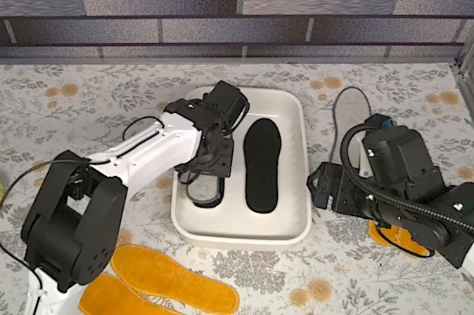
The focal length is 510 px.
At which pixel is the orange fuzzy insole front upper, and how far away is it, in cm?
(144, 271), 89.9 cm
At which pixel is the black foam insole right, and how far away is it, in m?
(263, 139), 1.080 m
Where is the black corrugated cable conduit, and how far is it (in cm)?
(409, 215), 57.8 cm
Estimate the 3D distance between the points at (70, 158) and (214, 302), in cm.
42.8
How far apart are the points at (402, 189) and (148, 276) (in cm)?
49.3
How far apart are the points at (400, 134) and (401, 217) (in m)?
0.099
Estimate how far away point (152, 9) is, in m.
1.168
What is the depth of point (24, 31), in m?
1.205
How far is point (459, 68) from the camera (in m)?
1.258
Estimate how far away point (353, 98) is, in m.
1.160
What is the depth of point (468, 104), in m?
1.177
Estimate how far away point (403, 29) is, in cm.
121.6
